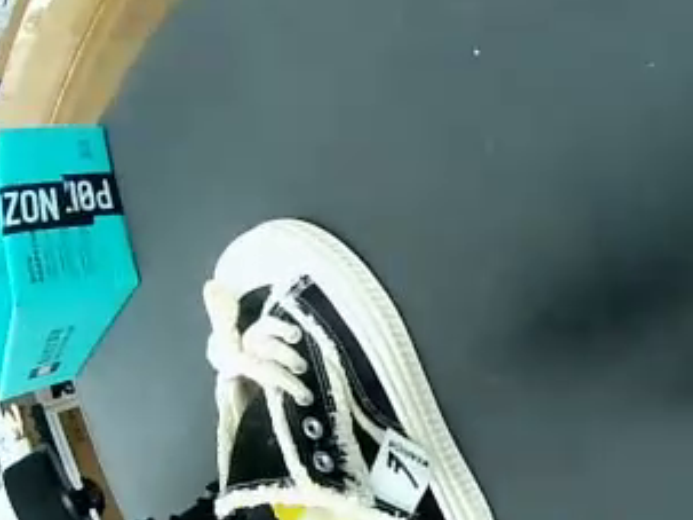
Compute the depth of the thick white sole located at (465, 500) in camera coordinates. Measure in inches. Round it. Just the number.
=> 9
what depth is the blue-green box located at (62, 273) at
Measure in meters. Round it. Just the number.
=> 0.42
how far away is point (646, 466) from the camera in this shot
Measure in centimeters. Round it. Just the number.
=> 19
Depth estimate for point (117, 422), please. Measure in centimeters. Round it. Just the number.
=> 59
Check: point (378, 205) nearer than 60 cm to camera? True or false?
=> true
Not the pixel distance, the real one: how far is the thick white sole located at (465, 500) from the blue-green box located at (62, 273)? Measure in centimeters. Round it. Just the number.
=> 42
